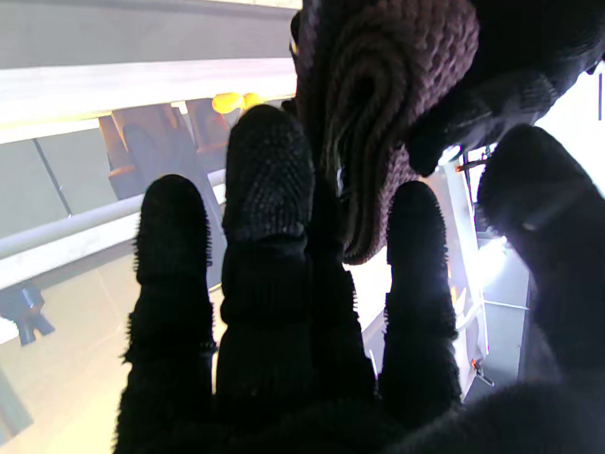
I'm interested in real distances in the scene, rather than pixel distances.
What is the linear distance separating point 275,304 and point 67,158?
1.333ft

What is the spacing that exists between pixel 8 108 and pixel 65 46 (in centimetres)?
9.4

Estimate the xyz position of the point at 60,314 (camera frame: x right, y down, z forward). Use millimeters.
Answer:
(-253, 92, 371)

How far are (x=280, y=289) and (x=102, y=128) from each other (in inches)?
16.58

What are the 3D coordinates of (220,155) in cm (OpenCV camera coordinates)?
(-11.9, -10.5, 51.3)

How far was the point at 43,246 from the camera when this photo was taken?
0.365 metres

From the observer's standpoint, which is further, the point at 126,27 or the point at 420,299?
the point at 126,27

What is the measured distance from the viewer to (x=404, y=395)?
10.1 cm

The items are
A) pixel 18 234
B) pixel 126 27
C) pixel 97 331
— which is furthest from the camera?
pixel 126 27

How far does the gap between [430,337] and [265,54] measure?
0.583m

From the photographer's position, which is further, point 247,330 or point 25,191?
point 25,191

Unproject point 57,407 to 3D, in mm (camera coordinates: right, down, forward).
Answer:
(-253, 186, 364)

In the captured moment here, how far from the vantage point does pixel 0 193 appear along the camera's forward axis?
0.346m

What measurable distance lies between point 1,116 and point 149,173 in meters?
0.145

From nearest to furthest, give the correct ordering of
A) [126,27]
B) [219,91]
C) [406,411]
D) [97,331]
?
[406,411]
[97,331]
[126,27]
[219,91]

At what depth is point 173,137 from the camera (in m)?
0.467

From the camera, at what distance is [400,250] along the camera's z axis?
0.375 feet

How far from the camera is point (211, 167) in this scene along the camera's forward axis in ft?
1.646

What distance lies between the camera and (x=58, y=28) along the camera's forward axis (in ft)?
1.267

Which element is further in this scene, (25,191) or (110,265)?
(110,265)

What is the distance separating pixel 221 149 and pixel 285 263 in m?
0.467

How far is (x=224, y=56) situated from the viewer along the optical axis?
0.527 m

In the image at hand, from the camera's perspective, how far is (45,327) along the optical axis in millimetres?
362
